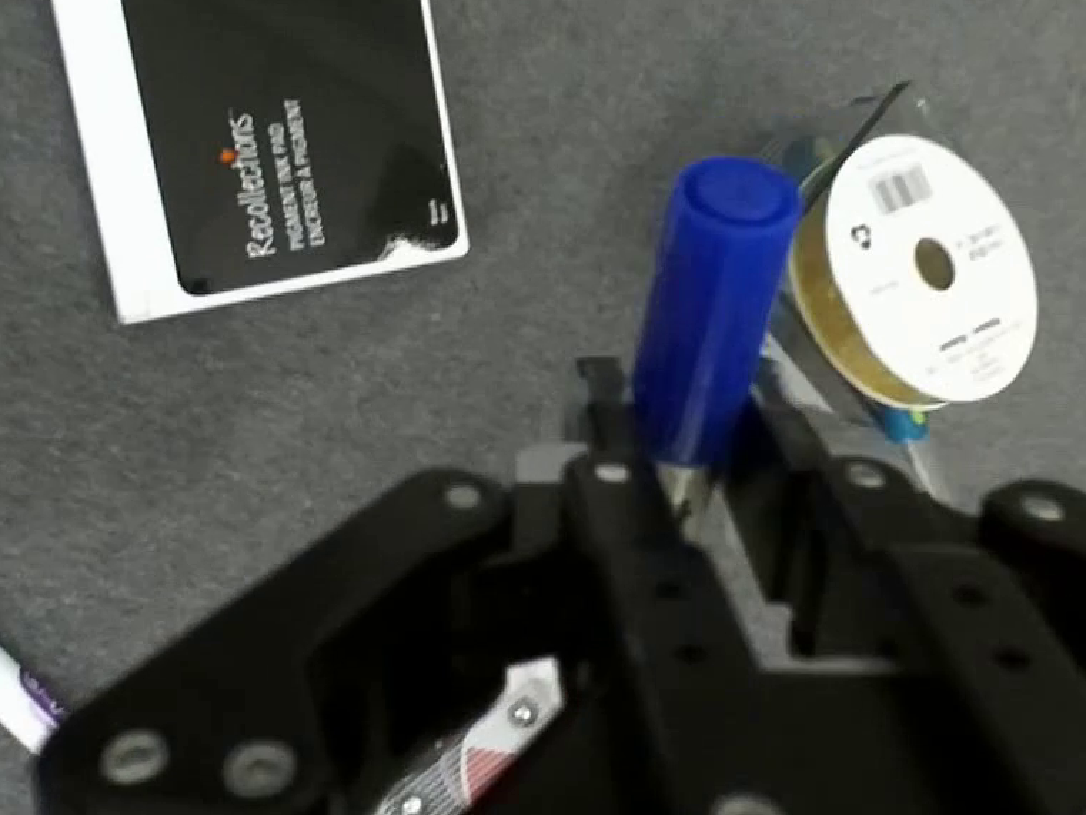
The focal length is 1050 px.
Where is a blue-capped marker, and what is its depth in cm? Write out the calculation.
Pixel: (734, 203)
Opposite edges: (649, 304), (764, 336)
Apparent size = √((764 − 649)² + (336 − 304)²) = 119 px
Actual size ≈ 1.6 cm
Depth = focal length × actual size ÷ apparent size = 1050 × 1.6 ÷ 119 = 14.1 cm
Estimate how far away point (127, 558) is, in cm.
35.0
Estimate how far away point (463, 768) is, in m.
0.39
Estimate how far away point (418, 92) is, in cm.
36.4
